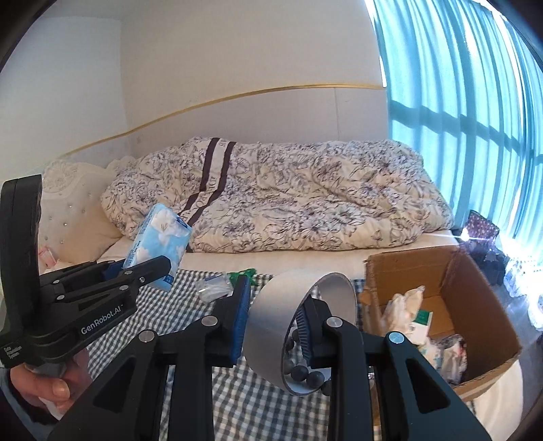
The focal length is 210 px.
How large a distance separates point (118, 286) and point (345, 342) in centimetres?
13.2

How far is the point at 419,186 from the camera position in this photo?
1.947ft

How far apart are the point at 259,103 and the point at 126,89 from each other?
1.304 m

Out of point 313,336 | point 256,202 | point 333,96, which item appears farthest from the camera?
point 333,96

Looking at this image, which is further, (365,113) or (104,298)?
(365,113)

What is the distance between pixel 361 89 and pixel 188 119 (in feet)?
3.842

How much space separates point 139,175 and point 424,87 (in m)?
1.821

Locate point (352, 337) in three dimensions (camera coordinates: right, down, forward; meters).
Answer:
(0.031, 0.042, 0.068)

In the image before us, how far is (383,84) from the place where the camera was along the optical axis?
2.992ft

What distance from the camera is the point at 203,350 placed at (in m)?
0.062

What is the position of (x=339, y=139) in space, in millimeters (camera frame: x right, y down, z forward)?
(415, -542, 1158)

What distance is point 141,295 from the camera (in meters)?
0.532

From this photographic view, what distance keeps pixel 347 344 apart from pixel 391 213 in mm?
601

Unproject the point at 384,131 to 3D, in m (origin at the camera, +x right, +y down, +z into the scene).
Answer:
(0.697, -0.594, 1.056)

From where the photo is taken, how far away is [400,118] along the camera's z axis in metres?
1.040

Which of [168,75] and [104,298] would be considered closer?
[104,298]

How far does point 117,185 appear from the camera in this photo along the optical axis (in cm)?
86.8

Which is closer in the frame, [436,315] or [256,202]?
[436,315]

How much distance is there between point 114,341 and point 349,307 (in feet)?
1.872

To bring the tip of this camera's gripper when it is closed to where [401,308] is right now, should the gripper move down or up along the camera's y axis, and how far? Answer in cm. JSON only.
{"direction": "down", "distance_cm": 8.0}

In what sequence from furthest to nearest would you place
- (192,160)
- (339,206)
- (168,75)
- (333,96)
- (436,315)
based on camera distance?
1. (168,75)
2. (333,96)
3. (192,160)
4. (339,206)
5. (436,315)

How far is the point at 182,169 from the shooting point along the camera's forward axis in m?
0.936

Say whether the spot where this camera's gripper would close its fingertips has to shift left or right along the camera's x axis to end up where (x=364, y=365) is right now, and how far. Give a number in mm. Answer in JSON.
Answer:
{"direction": "right", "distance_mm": 30}

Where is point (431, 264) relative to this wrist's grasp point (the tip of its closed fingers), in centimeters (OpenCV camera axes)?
(31.5, 3.5, 19.3)

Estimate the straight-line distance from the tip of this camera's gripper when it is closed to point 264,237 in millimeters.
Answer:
508

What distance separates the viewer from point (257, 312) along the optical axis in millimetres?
108

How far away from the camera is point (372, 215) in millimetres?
590
